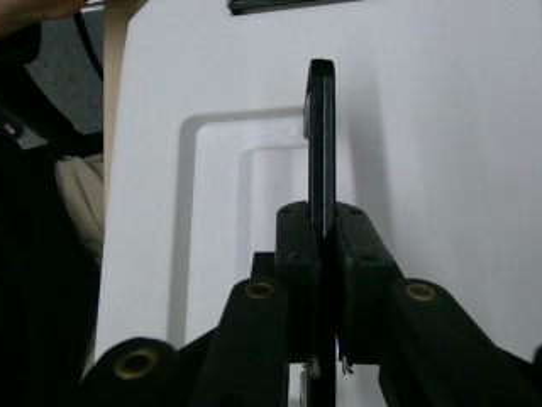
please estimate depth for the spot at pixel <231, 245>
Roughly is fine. 5 inches.
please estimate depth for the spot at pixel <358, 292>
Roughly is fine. 3 inches.
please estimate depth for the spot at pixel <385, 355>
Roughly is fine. 3 inches.
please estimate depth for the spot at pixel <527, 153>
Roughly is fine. 4 inches.
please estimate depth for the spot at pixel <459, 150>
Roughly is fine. 4 inches.
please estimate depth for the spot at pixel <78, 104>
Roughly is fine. 44 inches.
